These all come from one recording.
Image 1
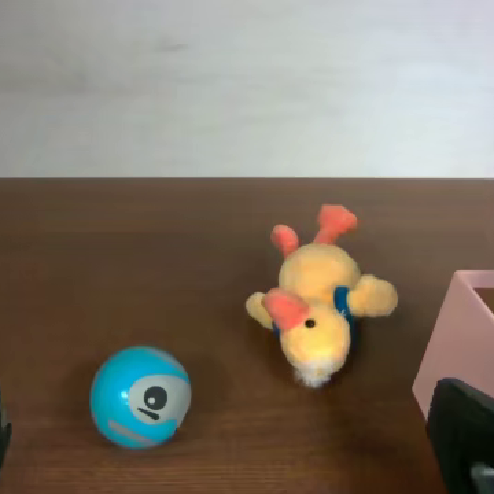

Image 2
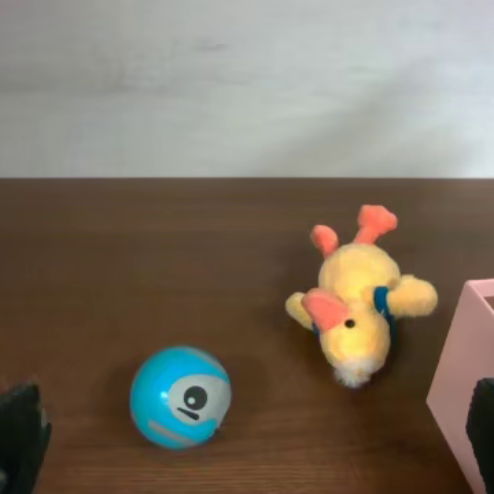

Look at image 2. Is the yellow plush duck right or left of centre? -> Right.
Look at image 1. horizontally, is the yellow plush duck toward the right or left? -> Right.
